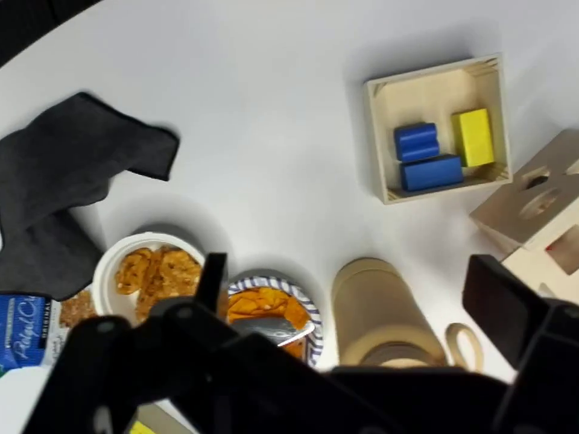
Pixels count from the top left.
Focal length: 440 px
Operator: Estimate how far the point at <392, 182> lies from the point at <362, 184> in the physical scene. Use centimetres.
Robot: 3.5 centimetres.
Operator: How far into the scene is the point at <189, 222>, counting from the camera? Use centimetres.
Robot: 56.6 centimetres.
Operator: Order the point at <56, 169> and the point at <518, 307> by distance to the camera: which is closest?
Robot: The point at <518, 307>.
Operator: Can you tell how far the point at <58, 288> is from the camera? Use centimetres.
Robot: 55.1 centimetres.
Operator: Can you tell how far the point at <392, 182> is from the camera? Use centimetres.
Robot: 53.8 centimetres.
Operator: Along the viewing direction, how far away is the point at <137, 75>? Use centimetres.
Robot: 53.3 centimetres.
